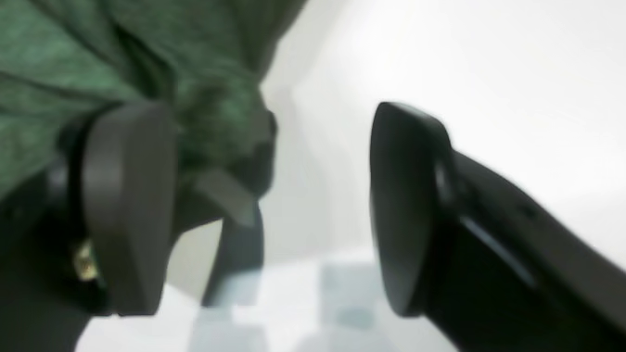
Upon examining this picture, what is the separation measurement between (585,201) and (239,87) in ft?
0.369

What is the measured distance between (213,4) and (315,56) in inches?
2.21

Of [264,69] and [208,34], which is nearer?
[208,34]

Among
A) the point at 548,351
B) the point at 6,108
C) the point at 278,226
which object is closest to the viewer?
the point at 548,351

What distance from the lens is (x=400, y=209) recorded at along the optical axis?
97 mm

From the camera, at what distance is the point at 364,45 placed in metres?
0.191

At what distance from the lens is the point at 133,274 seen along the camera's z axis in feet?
0.286

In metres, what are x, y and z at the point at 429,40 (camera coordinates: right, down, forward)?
(0.042, -0.049, 0.183)

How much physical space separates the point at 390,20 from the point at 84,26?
10.7 cm

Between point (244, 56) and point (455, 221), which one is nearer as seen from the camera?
point (455, 221)

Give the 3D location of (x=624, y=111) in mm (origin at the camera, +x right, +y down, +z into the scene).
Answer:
(96, -20, 160)

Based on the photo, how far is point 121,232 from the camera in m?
0.082

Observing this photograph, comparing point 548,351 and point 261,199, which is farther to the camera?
point 261,199

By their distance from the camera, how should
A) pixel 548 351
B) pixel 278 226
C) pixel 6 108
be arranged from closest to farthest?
pixel 548 351
pixel 6 108
pixel 278 226

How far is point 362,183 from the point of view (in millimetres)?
189

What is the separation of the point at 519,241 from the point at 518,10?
12.9 cm

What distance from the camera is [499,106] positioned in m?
0.173

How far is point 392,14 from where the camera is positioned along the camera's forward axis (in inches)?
7.44

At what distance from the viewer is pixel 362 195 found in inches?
7.42

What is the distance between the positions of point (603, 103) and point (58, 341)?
162mm

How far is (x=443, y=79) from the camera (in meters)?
0.180

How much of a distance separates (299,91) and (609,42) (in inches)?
4.19

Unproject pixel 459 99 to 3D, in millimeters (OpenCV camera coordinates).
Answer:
(51, -27, 177)
